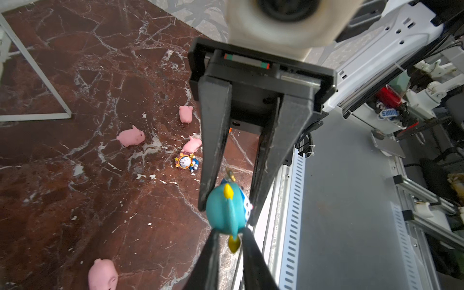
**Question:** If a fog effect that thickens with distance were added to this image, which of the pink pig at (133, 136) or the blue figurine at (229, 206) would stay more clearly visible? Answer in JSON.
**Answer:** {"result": "the blue figurine"}

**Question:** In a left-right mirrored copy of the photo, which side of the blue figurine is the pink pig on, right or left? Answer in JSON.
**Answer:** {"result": "right"}

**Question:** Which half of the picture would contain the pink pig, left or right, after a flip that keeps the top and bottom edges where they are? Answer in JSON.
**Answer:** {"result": "right"}

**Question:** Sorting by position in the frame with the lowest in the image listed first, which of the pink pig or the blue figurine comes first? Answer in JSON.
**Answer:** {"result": "the blue figurine"}

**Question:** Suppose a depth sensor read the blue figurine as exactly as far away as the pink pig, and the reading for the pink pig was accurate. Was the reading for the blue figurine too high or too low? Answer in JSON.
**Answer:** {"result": "too high"}

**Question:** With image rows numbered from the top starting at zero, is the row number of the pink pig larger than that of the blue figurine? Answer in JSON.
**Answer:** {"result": "no"}

